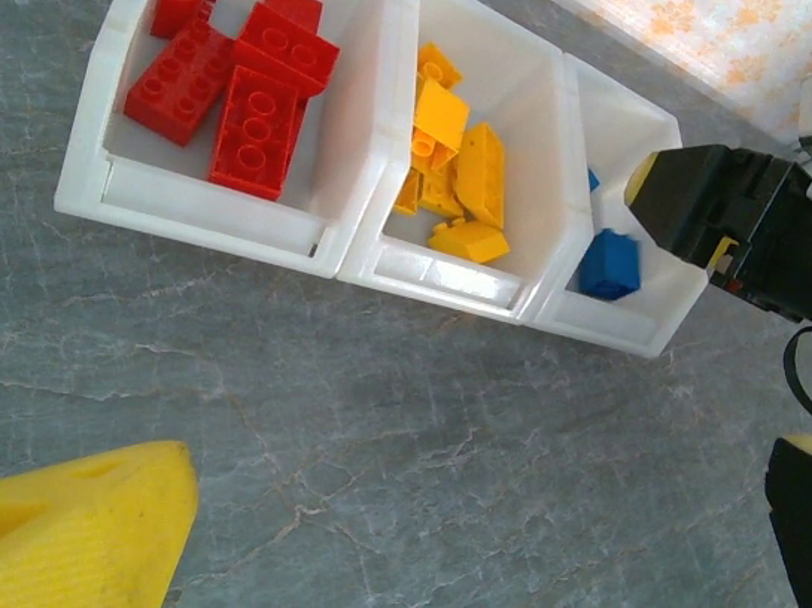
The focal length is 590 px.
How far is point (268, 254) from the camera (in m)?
0.27
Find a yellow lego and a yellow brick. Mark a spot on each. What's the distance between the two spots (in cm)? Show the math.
Yellow lego: at (474, 242), depth ~ 34.6 cm
Yellow brick: at (435, 64), depth ~ 36.7 cm
Gap in the image plane ~ 11.4 cm
Depth gap = 36.7 - 34.6 = 2.1 cm
Distance = sqrt(gap in the image plane**2 + depth gap**2) = sqrt(11.4**2 + 2.1**2) = 11.6 cm
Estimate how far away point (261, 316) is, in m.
0.29
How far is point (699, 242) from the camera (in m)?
0.29
